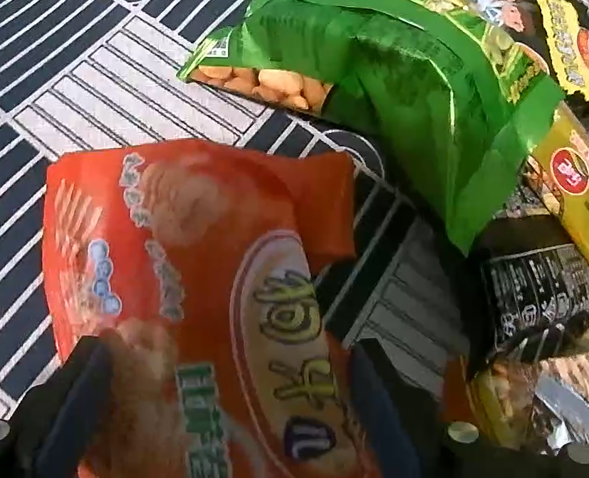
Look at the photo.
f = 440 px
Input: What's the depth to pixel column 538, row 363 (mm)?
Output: 142 mm
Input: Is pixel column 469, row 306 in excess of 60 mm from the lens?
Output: Yes
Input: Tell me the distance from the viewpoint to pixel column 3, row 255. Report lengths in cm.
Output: 12 cm
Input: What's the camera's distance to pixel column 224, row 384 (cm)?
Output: 10 cm
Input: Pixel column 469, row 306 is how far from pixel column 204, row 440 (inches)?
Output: 4 in
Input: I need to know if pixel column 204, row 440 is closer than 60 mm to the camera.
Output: No
